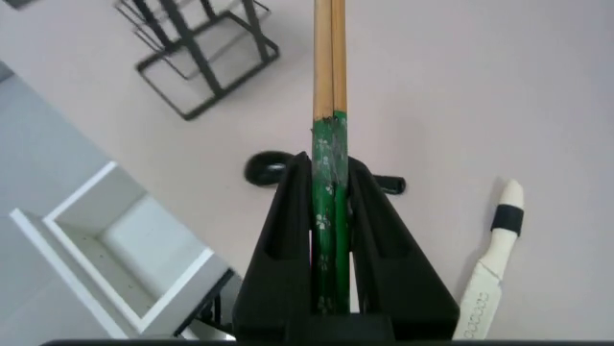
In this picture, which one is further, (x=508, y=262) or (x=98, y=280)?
(x=98, y=280)

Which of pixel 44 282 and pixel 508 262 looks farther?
pixel 44 282

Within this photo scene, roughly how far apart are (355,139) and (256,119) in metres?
0.117

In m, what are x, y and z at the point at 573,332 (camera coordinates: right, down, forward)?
(0.225, 0.132, 0.263)

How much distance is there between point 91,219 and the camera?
0.708m

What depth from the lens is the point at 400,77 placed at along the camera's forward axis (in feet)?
1.292

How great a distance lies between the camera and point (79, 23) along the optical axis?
45.7 centimetres

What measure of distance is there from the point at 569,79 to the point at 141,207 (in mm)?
851

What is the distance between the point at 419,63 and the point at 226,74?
9.78 inches

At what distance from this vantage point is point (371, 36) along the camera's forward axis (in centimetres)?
43.0

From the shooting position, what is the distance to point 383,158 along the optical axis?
342 mm

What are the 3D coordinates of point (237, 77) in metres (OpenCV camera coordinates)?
(-0.086, -0.122, 0.393)

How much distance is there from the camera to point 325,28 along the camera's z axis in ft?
0.403

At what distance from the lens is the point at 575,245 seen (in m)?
0.295

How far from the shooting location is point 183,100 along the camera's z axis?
38.0 cm

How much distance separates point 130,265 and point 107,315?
0.220m

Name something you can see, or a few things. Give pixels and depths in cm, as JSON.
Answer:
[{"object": "black spoon", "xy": [271, 168], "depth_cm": 31.7}, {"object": "white knife", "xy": [489, 269], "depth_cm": 27.7}]

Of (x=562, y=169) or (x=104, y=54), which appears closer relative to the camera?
(x=562, y=169)
